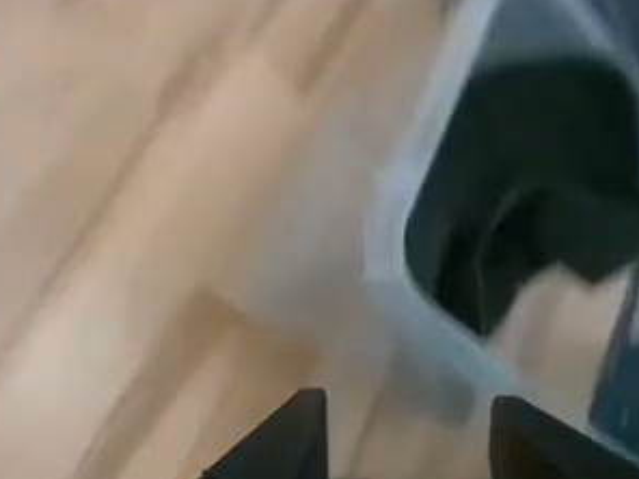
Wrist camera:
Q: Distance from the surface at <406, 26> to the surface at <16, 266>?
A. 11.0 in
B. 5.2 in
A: A. 11.0 in
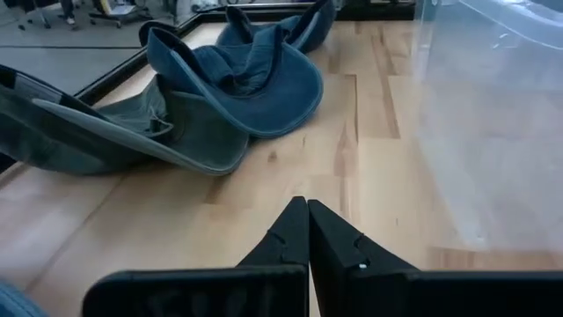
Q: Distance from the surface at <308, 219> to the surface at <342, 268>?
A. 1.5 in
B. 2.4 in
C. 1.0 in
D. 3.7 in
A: C. 1.0 in
